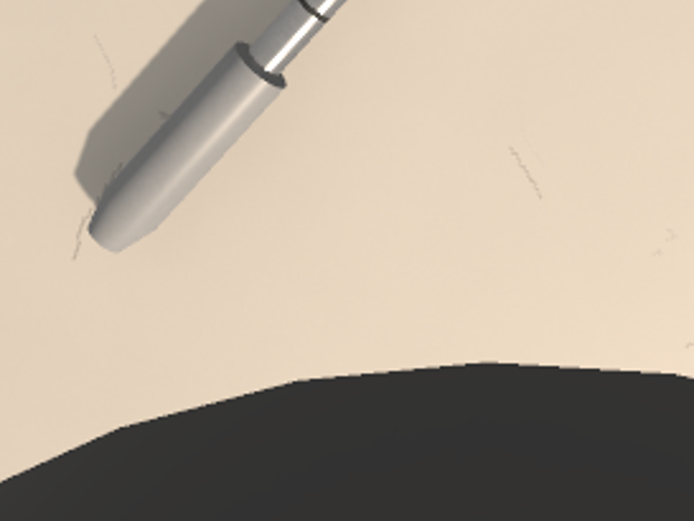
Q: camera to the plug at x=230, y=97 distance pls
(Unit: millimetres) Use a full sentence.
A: Along the camera's viewing axis, the plug at x=230, y=97 is 247 millimetres out.
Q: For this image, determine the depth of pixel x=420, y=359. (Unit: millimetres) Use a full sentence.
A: Along the camera's viewing axis, pixel x=420, y=359 is 272 millimetres out.
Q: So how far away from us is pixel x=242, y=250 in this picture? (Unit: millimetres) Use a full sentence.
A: The z-distance from the camera to pixel x=242, y=250 is 268 millimetres.
